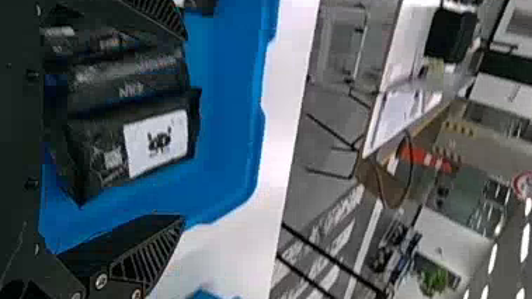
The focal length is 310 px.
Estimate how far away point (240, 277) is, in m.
0.622
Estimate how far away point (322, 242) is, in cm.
353.2
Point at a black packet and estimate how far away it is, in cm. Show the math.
Location: (114, 145)
Edge pixels: (55, 161), (196, 136)
Apparent size = sqrt((196 - 55)**2 + (161 - 136)**2) = 143 px
Real size ~ 12.9 cm
Distance from the camera = focal length * real size / apparent size = 310 * 12.9 / 143 = 28.0 cm
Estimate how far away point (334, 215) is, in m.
3.541
